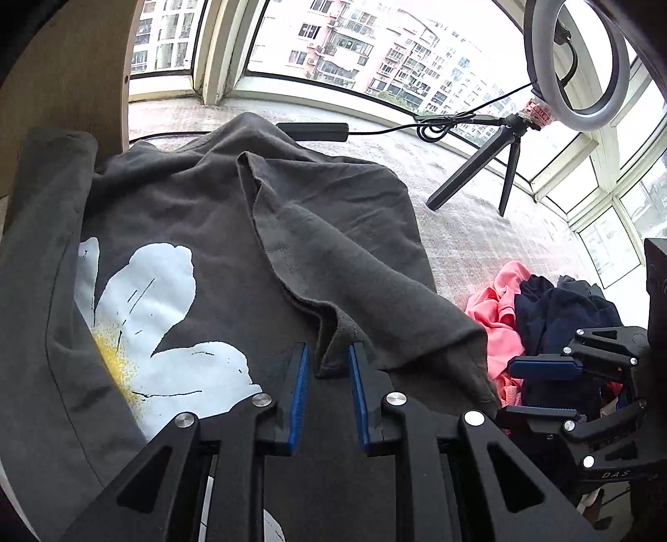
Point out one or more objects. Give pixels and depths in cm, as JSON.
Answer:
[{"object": "dark grey T-shirt", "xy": [200, 217], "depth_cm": 15.3}, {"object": "tripod", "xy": [476, 162], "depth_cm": 25.0}]

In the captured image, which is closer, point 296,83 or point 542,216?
point 296,83

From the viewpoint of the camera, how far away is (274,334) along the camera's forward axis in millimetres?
141

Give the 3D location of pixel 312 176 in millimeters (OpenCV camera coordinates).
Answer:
(-14, -78, 179)

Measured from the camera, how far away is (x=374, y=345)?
0.130 metres

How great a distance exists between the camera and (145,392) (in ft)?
0.327

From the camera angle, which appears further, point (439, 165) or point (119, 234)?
point (439, 165)

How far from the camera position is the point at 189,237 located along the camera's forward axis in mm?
146

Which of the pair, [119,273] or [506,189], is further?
[506,189]

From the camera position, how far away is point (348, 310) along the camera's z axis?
13.7 centimetres

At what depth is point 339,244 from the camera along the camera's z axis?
0.482 ft

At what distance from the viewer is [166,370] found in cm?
11.0

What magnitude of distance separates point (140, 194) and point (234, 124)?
95 millimetres

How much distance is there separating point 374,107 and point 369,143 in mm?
87

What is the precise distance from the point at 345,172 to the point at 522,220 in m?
0.505

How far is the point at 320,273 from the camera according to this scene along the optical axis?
0.146m

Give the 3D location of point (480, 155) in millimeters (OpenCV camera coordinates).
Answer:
(182, -153, 244)

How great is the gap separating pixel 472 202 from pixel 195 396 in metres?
0.436
